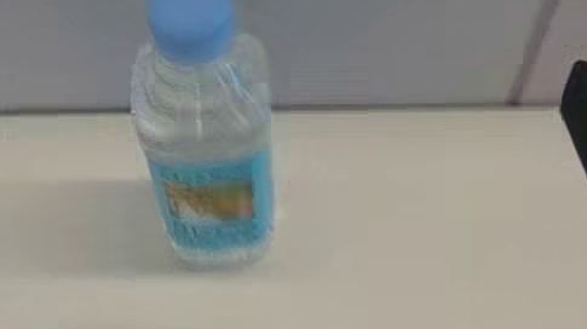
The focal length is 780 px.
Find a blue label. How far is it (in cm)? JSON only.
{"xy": [216, 195], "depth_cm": 35.4}
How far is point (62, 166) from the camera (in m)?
0.471
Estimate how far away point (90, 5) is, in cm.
41.8
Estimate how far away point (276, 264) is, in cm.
42.2
